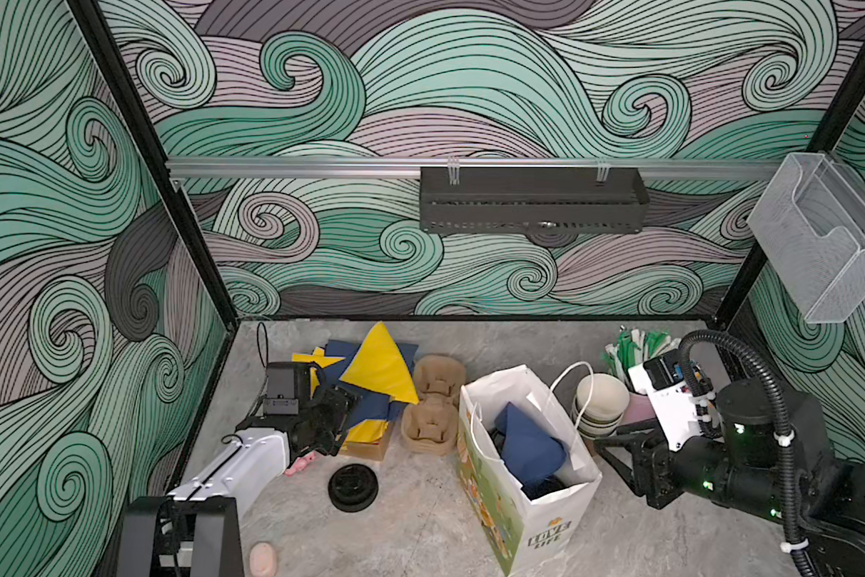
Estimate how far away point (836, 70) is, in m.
0.848
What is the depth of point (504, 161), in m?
0.954
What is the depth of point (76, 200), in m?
0.772
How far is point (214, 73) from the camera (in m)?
0.860
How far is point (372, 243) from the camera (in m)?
1.121
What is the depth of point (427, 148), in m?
0.966
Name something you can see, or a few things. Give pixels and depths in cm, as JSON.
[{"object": "single yellow napkin", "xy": [377, 364], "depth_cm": 105.7}, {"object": "white paper takeout bag", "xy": [530, 473], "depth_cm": 75.8}, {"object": "single navy blue napkin", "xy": [532, 455], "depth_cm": 77.3}, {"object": "brown cup sleeve pile", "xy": [430, 424], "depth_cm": 101.4}, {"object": "stack of black cup lids", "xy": [353, 488], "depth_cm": 92.9}, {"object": "navy blue napkin stack", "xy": [408, 350], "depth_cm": 112.2}]
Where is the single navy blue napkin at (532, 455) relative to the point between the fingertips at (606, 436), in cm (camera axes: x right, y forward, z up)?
-6.2, 16.9, -5.3
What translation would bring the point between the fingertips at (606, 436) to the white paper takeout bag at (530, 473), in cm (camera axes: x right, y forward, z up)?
-6.6, 15.5, -7.7
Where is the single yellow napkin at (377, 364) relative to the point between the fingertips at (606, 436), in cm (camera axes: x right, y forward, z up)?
-33.5, 45.4, 8.1
